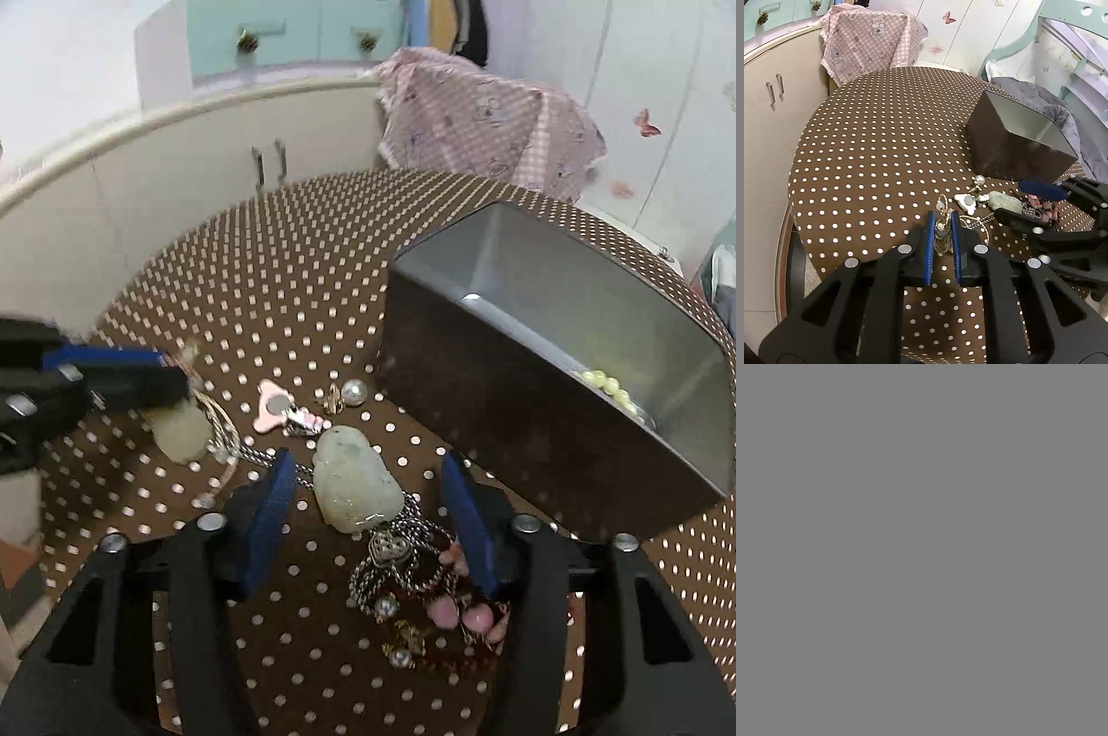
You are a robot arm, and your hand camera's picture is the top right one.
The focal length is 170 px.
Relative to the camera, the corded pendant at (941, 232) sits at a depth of 12.2 centimetres.
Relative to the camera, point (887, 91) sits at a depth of 25.1 centimetres.
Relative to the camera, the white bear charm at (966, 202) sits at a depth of 15.9 centimetres.
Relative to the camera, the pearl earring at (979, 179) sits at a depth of 17.8 centimetres.
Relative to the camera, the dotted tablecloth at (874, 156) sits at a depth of 17.1 centimetres.
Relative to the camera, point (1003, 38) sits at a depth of 108.9 centimetres.
